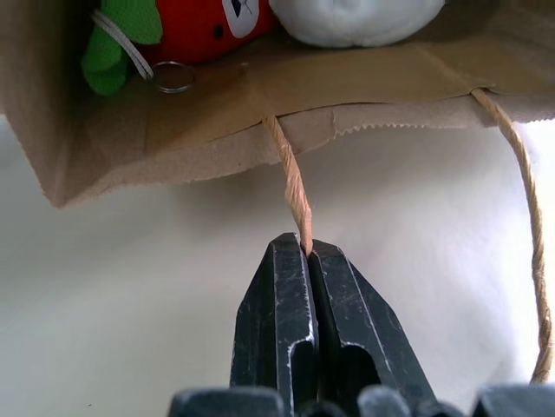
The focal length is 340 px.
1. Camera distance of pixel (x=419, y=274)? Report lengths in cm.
about 12.9 centimeters
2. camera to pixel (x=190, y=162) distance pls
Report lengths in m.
about 0.114 meters
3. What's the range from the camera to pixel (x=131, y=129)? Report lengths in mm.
about 124 millimeters
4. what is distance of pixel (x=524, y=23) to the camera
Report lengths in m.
about 0.141 meters
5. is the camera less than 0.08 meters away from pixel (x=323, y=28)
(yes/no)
no
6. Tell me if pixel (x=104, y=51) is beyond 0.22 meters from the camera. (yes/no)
no
